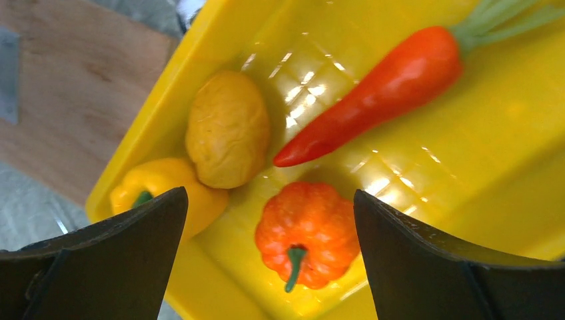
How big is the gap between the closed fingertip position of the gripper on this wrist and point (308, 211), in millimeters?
63

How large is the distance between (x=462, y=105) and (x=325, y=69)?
101 mm

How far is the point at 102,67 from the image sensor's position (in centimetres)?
27.2

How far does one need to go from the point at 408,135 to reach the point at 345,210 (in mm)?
74

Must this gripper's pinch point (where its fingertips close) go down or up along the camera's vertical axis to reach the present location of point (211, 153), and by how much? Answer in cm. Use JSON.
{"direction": "up", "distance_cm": 2.4}

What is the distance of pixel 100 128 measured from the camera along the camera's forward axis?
29.2cm

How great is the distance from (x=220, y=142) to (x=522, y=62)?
0.680ft

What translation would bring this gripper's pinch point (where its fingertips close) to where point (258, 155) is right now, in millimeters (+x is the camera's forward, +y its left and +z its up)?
(70, 12, 22)

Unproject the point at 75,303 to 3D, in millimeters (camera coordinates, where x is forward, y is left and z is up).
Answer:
(69, 50, -34)

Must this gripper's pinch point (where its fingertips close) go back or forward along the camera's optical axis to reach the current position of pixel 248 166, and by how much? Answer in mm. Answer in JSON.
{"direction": "forward", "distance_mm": 67}

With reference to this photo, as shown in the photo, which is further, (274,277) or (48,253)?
(274,277)

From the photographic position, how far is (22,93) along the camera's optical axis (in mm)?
313

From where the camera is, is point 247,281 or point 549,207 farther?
point 247,281

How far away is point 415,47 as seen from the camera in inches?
6.74

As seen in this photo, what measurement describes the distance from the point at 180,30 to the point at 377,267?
9.45 inches

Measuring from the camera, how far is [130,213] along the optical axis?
0.105 m

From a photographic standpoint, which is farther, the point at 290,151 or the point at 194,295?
the point at 194,295

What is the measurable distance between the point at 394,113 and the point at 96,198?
9.90 inches

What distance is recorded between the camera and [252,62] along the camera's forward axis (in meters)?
0.236

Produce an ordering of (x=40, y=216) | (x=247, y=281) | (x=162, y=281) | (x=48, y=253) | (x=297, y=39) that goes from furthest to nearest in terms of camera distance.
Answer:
1. (x=40, y=216)
2. (x=247, y=281)
3. (x=297, y=39)
4. (x=162, y=281)
5. (x=48, y=253)

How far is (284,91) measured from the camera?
0.771ft

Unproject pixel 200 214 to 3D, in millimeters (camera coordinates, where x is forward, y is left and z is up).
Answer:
(220, 62, -40)

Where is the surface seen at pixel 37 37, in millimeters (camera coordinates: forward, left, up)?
(287, 246, 126)

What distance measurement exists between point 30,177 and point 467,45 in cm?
46.2

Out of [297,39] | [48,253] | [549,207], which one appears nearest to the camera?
[48,253]

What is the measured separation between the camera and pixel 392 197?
0.232 meters

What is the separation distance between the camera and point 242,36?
0.695 feet
